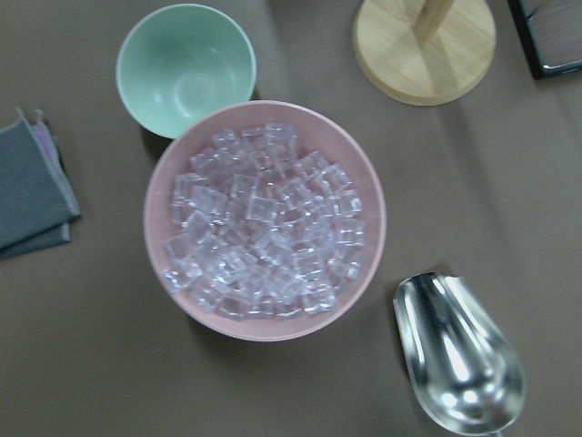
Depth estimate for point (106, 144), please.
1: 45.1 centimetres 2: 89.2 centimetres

1

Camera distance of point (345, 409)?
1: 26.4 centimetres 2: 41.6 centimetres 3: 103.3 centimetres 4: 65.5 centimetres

2

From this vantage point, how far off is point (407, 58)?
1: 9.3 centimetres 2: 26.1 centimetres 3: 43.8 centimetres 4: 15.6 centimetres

3

